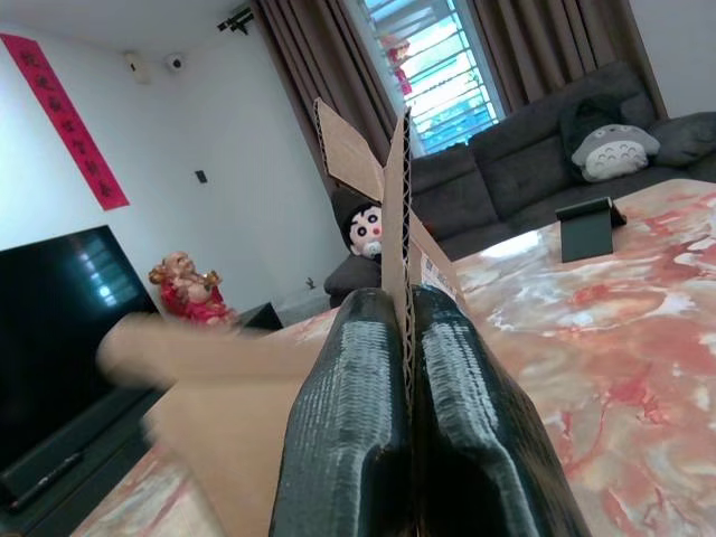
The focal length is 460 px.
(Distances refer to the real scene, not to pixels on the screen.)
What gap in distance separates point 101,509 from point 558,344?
0.512 m

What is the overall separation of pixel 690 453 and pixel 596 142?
153.0 centimetres

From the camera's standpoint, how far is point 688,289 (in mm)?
382

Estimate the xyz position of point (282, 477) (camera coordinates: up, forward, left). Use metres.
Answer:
(-0.026, 0.056, 0.010)

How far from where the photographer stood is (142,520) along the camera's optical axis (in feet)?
1.400

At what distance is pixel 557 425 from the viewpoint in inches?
11.87

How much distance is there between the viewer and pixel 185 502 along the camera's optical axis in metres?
0.420

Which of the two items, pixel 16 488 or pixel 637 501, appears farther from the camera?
pixel 16 488

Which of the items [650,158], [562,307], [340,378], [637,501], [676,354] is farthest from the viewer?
[650,158]

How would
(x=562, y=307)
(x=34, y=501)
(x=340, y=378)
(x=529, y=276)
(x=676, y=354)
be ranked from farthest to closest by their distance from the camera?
1. (x=34, y=501)
2. (x=529, y=276)
3. (x=562, y=307)
4. (x=676, y=354)
5. (x=340, y=378)

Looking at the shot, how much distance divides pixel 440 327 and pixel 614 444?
259 mm

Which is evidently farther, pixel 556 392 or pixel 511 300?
pixel 511 300

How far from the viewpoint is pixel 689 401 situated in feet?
0.895

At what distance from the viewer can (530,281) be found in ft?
1.772

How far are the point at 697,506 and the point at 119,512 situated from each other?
50.3 centimetres

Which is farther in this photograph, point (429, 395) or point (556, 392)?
point (556, 392)

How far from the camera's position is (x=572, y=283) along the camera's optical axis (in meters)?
0.486

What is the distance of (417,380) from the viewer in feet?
0.218

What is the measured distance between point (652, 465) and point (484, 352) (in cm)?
24.6

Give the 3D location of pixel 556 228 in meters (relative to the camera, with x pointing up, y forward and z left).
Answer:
(0.057, 0.682, -0.292)

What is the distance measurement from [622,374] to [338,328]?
31.8 cm

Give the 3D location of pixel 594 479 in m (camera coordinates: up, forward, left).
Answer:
(-0.120, 0.251, -0.129)

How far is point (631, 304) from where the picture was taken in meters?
0.398
